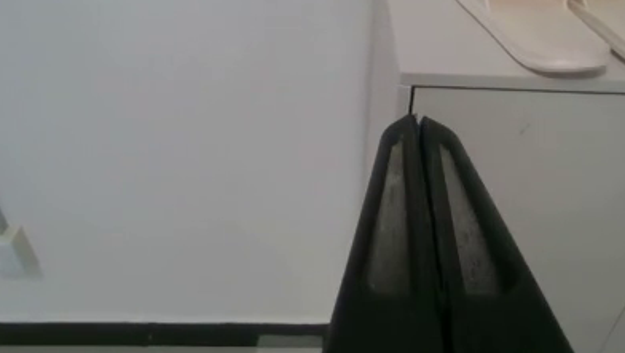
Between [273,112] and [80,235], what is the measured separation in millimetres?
282

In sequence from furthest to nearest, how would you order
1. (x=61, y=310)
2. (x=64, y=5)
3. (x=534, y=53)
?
(x=61, y=310) → (x=64, y=5) → (x=534, y=53)

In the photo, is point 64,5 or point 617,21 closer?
point 617,21

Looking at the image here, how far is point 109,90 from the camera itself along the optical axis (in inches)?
19.95

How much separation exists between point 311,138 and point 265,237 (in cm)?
15.1

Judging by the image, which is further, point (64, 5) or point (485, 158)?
point (64, 5)

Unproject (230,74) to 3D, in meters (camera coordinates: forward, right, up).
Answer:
(0.493, -0.076, 0.096)

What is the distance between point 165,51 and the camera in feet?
1.579

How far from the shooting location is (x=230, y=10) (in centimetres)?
45.6

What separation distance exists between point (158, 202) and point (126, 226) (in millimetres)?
54

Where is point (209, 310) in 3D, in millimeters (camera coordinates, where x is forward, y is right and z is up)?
(707, -133, -176)

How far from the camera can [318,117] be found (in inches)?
20.33

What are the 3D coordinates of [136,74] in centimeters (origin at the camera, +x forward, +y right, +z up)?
(49.6, -16.1, 9.5)

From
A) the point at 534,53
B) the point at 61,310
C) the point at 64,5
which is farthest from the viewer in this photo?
the point at 61,310

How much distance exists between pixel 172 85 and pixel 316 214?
210 mm

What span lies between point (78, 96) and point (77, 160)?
0.253 feet

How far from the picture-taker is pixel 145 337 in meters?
0.723

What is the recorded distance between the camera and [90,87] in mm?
505

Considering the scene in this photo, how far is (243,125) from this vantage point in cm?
52.6

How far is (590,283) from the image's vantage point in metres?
0.358

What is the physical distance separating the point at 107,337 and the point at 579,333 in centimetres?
59.3

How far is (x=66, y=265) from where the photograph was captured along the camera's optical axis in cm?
65.7

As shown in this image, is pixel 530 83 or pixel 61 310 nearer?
pixel 530 83
